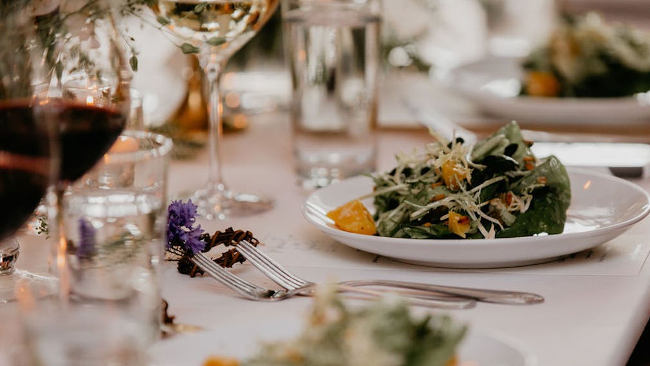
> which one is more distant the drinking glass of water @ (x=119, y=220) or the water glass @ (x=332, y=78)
The water glass
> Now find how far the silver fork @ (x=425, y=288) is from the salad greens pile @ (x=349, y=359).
Approximately 0.207 meters
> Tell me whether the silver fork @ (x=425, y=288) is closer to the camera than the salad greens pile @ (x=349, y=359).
No
